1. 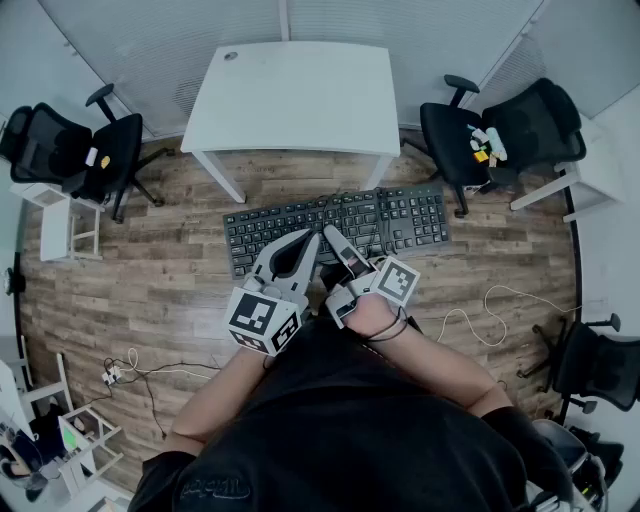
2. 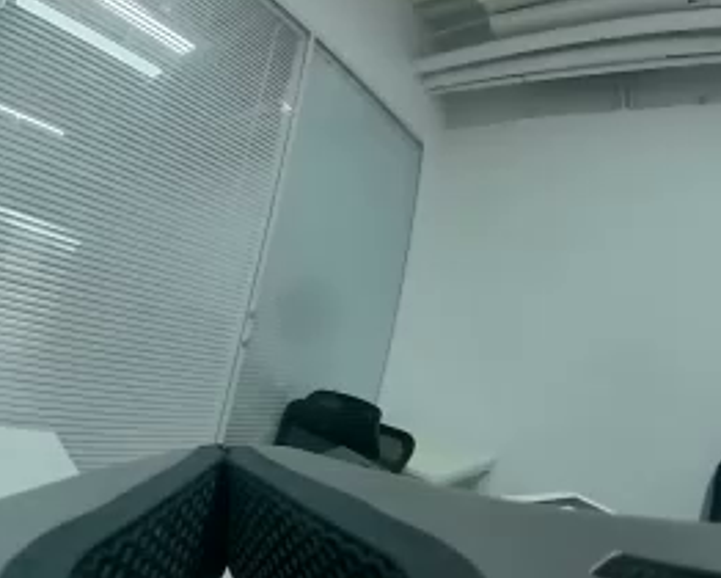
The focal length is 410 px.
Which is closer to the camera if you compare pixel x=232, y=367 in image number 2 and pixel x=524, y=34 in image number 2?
Pixel x=232, y=367 in image number 2.
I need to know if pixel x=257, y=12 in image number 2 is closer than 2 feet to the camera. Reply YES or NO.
NO.
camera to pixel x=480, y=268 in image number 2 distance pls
7.2 feet.
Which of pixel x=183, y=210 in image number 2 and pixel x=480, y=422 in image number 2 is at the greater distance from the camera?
Pixel x=480, y=422 in image number 2.
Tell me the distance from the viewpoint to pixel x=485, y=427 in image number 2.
6.6 feet.
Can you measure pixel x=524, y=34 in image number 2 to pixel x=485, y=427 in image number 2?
6.3 feet.
